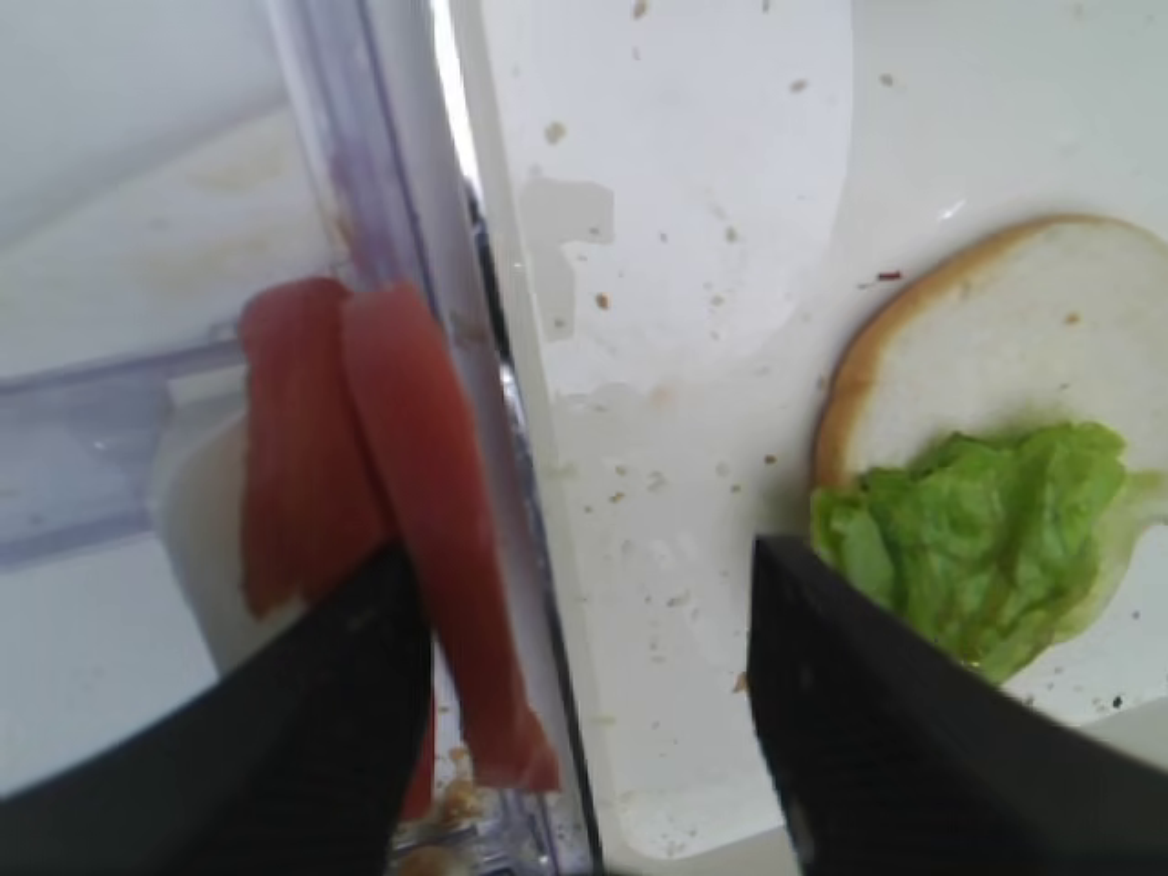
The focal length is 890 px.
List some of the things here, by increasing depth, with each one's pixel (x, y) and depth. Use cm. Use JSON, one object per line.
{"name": "red tomato slice", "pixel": [415, 413], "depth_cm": 10.8}
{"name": "red tomato slice", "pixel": [314, 510], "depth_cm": 11.6}
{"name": "clear plastic container", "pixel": [166, 163], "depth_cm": 14.7}
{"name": "round bread slice", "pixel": [1059, 318], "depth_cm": 18.6}
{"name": "green lettuce leaf", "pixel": [997, 552], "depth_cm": 19.1}

